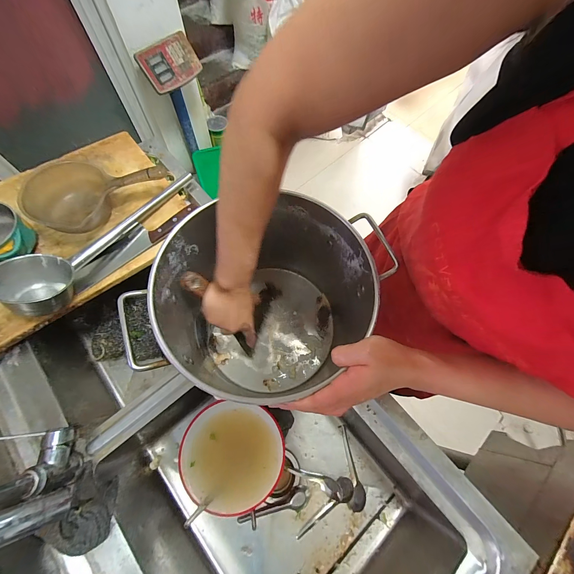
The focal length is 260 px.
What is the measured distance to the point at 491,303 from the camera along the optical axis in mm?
218

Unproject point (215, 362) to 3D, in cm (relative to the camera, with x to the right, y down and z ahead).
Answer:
(-13.7, 14.5, 50.7)

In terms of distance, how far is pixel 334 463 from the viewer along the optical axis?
0.63 metres

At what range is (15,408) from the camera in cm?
46.4

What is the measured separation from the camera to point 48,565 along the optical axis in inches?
14.87

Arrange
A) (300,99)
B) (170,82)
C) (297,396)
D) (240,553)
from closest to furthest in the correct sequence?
(300,99)
(297,396)
(240,553)
(170,82)

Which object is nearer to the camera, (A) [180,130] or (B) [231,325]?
(B) [231,325]

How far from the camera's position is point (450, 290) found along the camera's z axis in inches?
10.41

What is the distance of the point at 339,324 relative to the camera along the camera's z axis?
1.785ft

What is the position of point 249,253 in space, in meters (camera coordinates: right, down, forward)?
(-0.048, -0.043, 0.339)

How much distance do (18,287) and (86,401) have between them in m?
0.26

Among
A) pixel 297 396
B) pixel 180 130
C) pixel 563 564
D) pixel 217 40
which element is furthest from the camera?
pixel 217 40

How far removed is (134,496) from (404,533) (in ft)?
1.87

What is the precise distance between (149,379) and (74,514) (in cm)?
30.0

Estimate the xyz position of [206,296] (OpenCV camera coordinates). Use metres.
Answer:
(-0.119, 0.014, 0.389)

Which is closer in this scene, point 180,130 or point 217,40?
point 180,130

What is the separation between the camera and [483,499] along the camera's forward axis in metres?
0.45

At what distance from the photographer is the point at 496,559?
41.4cm

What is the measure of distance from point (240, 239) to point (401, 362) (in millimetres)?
226

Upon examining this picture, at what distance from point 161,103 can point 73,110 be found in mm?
355

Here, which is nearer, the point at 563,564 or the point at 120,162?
the point at 563,564

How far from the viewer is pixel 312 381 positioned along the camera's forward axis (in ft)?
1.66

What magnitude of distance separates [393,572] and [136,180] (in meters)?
0.97
